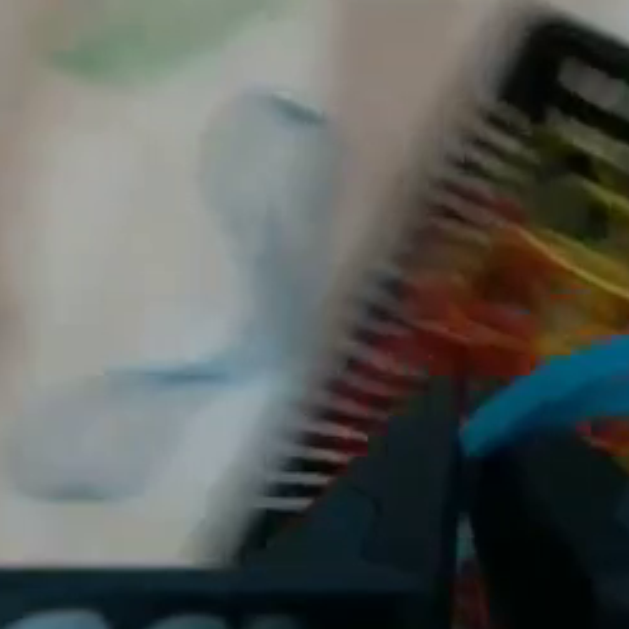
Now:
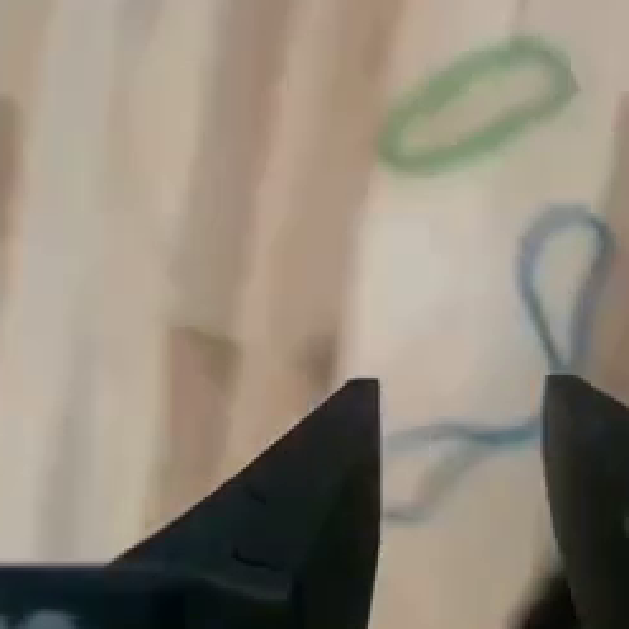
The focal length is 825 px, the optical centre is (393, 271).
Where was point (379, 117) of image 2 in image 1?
[64, 26]
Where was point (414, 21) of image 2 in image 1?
out of view
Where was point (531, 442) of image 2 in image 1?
[252, 377]
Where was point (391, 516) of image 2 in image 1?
[83, 497]
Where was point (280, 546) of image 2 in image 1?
on the gripper
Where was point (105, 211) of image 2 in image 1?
out of view
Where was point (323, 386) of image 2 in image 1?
out of view
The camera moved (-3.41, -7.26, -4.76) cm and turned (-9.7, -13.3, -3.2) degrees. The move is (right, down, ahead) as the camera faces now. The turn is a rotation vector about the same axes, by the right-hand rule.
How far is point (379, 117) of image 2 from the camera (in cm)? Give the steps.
In image 1: (64, 26)
Lens distortion: small
With the camera's turn undone = (64, 26) rotated by (9.7, 13.3, 3.2) degrees = (274, -128)
Shift in y = -128 - 117 = -245 px
Pixels from centre = -128 - 271 = -399 px
Depth = (focal length * move down - pixels from centre * move ahead) / shift = (825 * (-7.26) - (-399) * (-4.76)) / (-245) = (-5989.5 - 1899.24) / (-245) = -7888.74 / (-245) = 32.2 cm
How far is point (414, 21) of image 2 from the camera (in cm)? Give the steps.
In image 1: out of view, so can't triangulate
Depth ~ 31.6 cm
